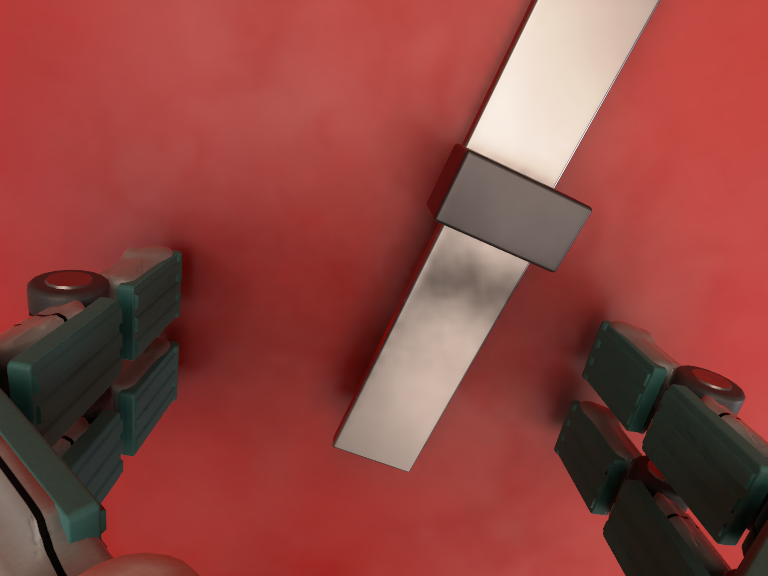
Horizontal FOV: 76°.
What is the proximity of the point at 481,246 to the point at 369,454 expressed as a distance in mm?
72

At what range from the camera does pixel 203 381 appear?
159mm

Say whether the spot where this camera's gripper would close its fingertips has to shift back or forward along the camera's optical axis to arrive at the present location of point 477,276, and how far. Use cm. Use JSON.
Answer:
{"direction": "back", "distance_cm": 1.9}

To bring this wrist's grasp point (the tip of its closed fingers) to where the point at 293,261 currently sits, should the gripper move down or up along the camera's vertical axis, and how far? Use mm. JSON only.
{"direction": "up", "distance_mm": 29}

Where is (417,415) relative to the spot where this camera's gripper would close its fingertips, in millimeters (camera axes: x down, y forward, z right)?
(16, -3, 9)

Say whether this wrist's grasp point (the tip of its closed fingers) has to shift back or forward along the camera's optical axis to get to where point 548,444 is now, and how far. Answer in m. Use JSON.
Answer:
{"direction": "forward", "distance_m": 0.024}

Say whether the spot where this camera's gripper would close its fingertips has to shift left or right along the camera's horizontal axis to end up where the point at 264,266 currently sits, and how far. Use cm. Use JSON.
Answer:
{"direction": "left", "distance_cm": 3.6}

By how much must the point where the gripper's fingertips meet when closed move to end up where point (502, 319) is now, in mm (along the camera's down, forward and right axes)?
(-11, 6, 37)

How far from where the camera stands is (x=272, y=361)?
0.157 m

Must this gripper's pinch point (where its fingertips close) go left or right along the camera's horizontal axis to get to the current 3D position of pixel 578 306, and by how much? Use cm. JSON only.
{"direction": "right", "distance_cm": 6.0}

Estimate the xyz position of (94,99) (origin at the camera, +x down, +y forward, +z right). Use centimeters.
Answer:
(-4.9, 12.7, -7.5)

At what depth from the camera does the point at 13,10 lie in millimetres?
120

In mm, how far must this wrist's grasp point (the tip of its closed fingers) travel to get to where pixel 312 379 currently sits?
28

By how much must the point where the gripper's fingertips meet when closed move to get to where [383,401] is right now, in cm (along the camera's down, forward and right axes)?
(1.2, -0.5, -0.1)

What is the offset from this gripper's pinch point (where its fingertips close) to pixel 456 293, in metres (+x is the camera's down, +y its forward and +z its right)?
(-0.020, -0.017, 0.019)

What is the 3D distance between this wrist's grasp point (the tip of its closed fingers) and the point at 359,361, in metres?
0.013

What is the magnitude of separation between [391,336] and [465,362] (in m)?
0.022

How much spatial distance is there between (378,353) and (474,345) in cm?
2.7

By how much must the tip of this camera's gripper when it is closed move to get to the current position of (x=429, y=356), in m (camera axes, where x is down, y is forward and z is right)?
(-0.002, -0.010, 0.012)

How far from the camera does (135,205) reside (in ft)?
0.451
